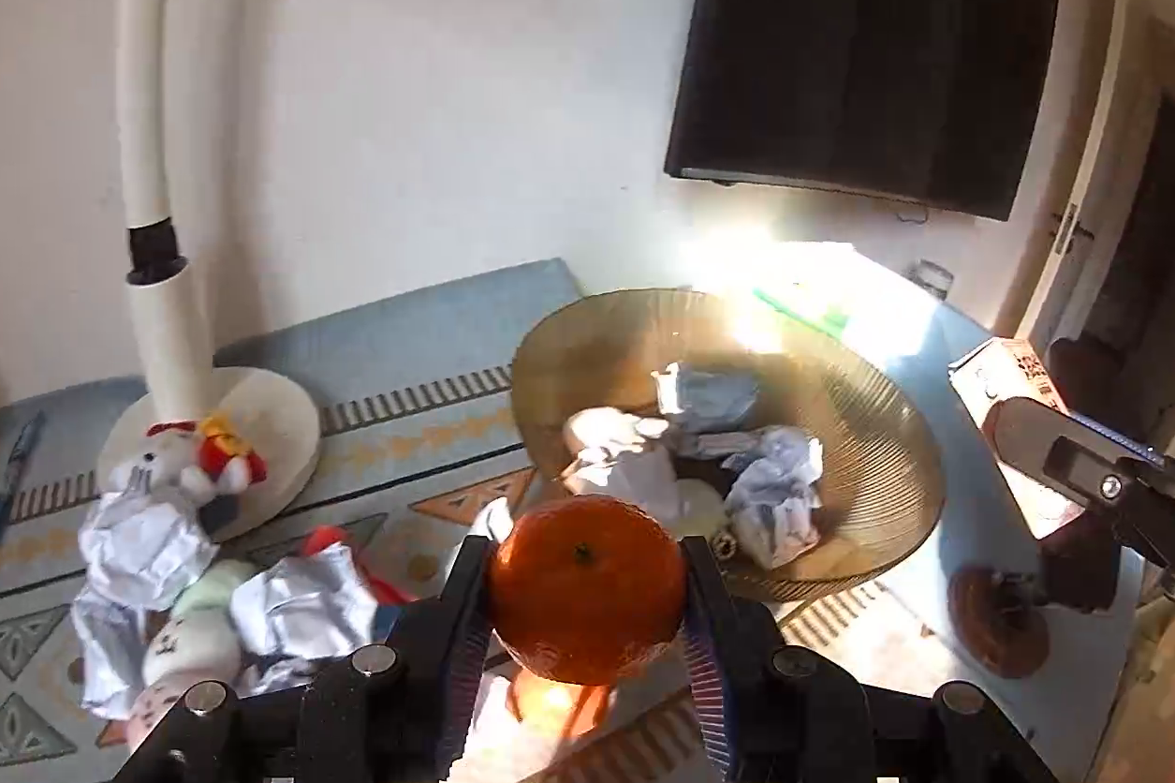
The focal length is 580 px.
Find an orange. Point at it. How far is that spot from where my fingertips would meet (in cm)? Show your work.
Where the fingertips would meet: pixel (579, 553), depth ≈ 13.1 cm
Orange: pixel (584, 579), depth ≈ 9.7 cm
Forward = object depth − fingertip depth = 9.7 − 13.1 = -3.4 cm
Right of the fingertips ≈ 0.1 cm
Down from the fingertips ≈ -0.4 cm
Distance = √(forward² + right² + down²) = √((-3.4)² + 0.1² + (-0.4)²) = 3.4 cm
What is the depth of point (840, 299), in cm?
56.8
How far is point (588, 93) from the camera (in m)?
0.436
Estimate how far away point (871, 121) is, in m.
0.489
